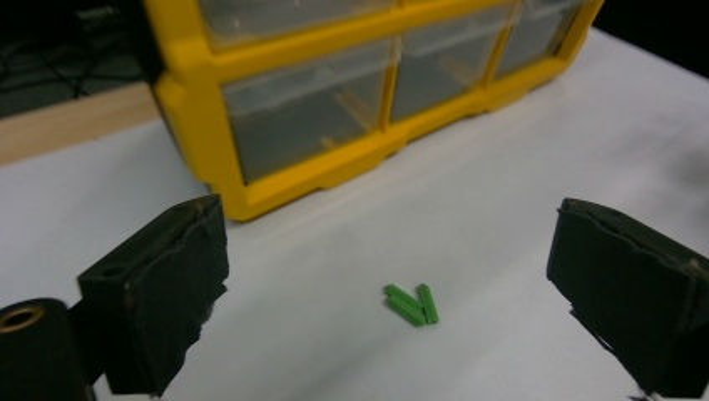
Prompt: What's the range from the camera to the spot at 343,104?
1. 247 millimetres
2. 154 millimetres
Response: 1

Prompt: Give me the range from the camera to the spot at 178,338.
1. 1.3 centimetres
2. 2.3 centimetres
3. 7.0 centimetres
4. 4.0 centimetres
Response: 3

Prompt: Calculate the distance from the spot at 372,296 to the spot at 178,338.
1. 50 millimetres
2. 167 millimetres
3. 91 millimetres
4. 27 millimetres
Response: 2

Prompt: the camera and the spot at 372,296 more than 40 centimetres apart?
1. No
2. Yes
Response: 1

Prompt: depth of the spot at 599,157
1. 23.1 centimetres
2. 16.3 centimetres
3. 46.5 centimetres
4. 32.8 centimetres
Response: 4

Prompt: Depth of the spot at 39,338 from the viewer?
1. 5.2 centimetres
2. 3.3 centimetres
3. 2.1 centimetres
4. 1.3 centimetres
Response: 1

